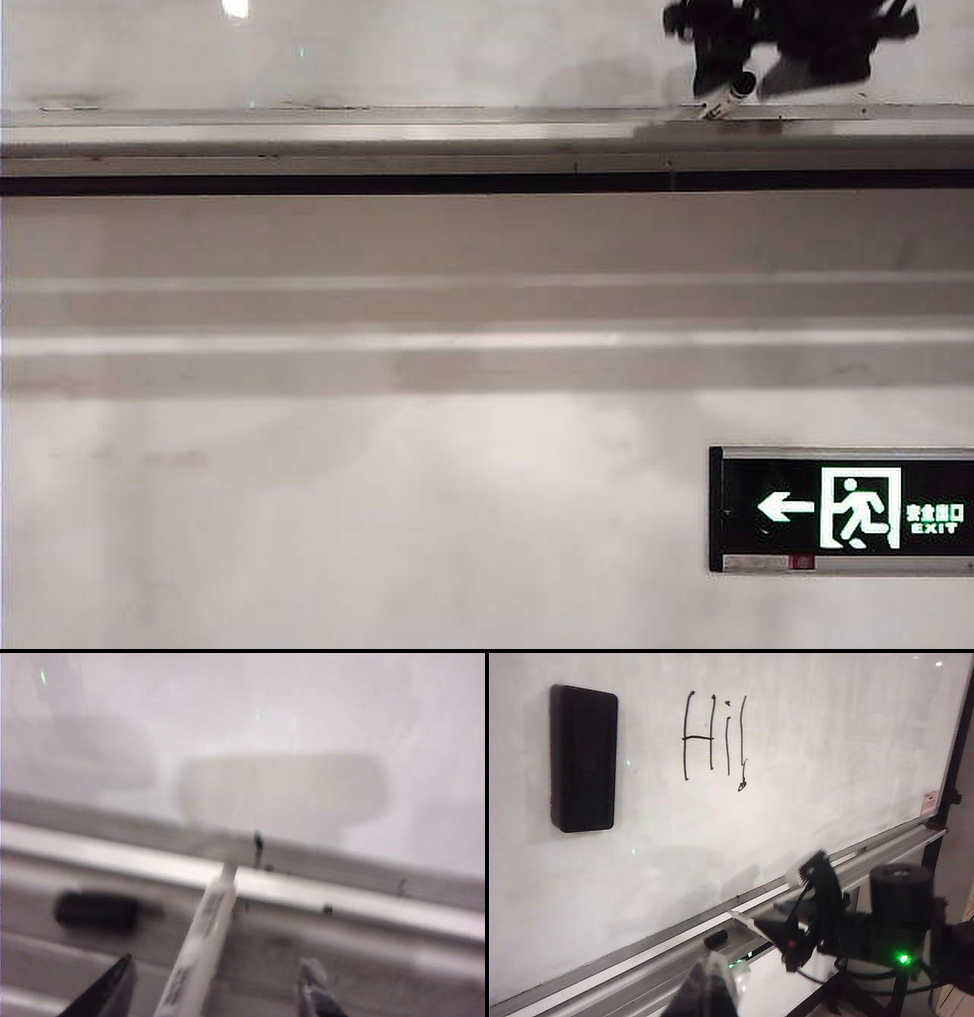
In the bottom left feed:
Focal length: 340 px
How much lateral travel brings the tool tip in line with the whiteboard tray located at 364,903?
6.0 cm right
Depth to the whiteboard tray located at 364,903, please.
about 15.4 cm
